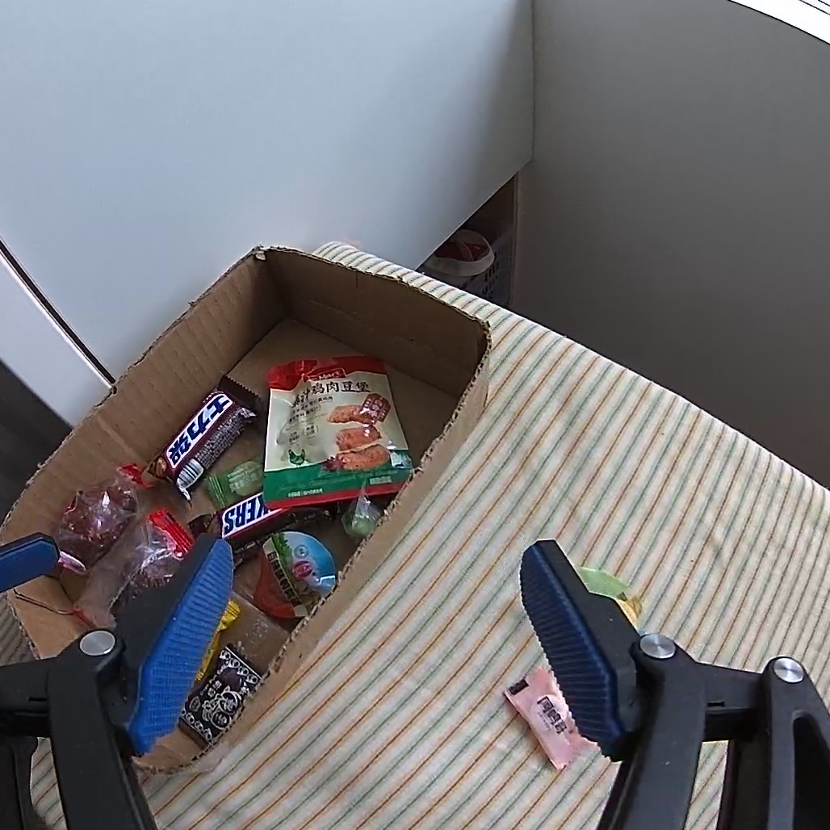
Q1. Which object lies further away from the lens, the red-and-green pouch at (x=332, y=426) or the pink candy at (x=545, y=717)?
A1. the red-and-green pouch

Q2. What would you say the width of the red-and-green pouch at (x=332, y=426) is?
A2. 7.5 centimeters

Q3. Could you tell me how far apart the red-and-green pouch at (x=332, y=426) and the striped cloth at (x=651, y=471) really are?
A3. 18.0 centimeters

